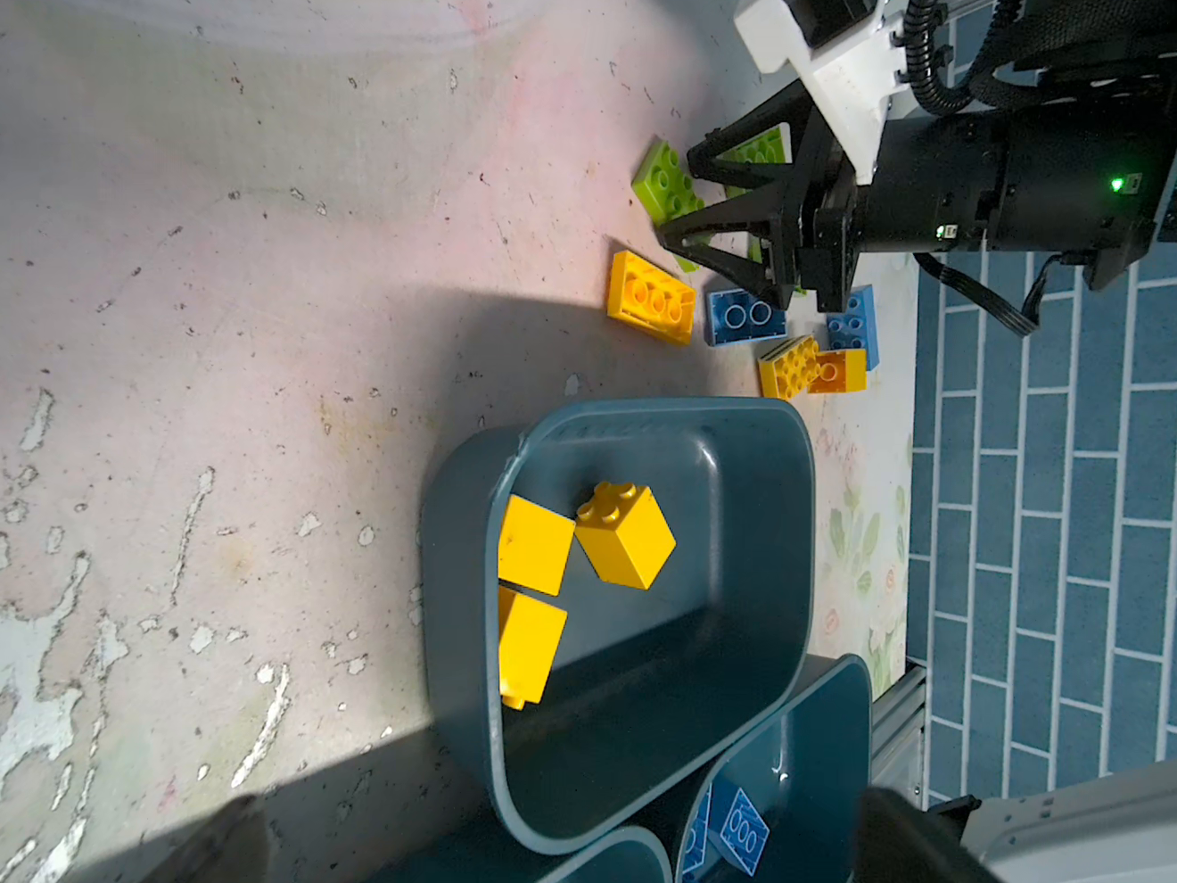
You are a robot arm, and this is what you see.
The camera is 226 millimeters above the work surface.
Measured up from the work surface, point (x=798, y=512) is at 62 millimeters.
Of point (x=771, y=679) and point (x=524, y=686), point (x=771, y=679) is higher.
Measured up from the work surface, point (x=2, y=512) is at 0 millimeters.
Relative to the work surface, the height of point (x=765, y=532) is 42 millimeters.
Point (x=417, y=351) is 0 millimeters above the work surface.
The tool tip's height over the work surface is 161 millimeters.
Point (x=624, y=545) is 37 millimeters above the work surface.
